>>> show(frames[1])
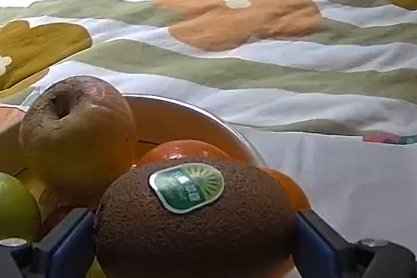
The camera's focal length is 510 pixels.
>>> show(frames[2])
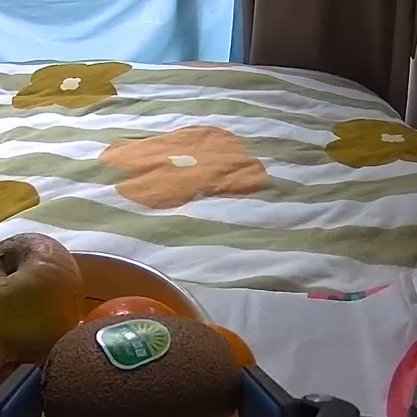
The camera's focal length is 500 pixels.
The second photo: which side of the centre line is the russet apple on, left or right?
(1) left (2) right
1
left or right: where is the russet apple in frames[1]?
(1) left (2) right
1
